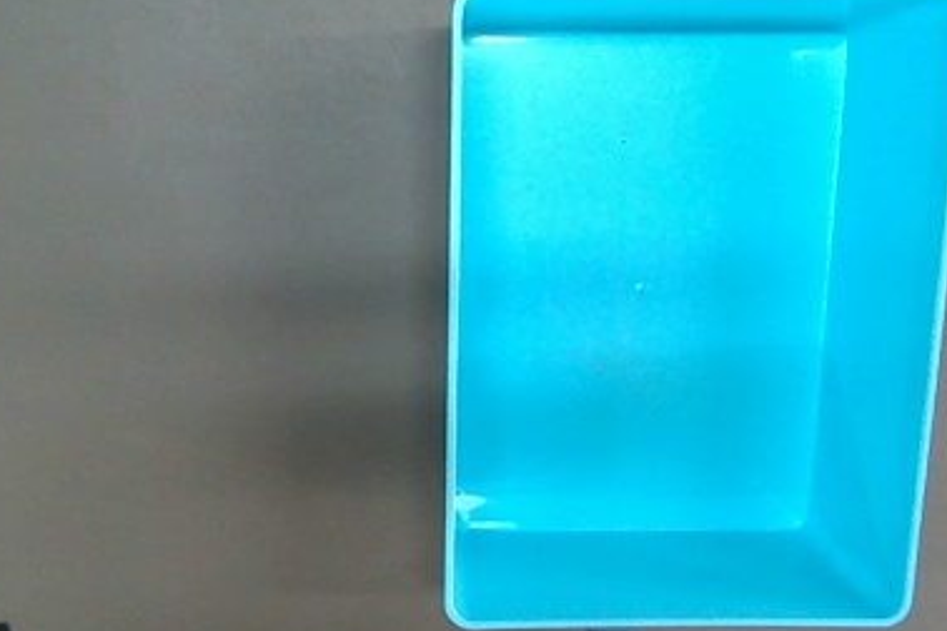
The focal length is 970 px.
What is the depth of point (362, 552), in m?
0.593
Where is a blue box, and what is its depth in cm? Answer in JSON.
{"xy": [702, 174], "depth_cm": 55.5}
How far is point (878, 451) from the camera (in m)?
0.517
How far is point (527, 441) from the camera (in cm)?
58.2
